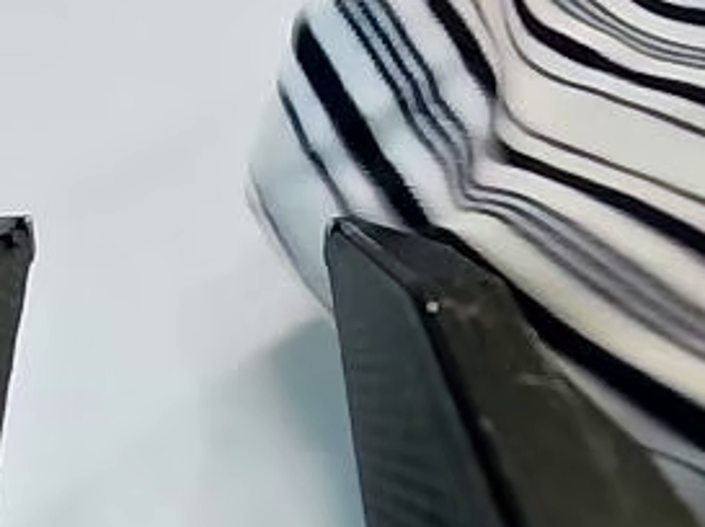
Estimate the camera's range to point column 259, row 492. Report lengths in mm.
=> The camera is 116 mm from point column 259, row 492.
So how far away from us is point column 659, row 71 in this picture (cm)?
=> The depth is 13.6 cm.
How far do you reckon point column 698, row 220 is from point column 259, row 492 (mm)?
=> 70 mm
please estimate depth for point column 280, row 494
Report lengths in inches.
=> Approximately 4.5 in.
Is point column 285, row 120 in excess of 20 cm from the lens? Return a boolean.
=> false
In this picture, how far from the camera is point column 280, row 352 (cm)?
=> Roughly 12.7 cm from the viewpoint.
